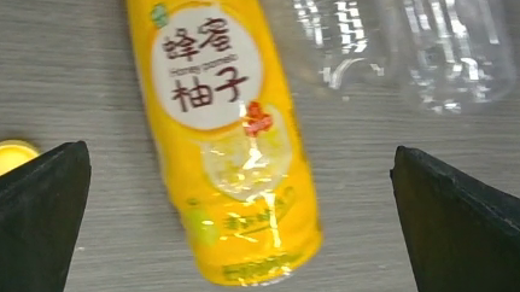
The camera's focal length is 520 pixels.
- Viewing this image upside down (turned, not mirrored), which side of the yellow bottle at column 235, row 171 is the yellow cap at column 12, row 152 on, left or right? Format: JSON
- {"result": "right"}
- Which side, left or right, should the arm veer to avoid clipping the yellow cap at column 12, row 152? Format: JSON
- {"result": "right"}
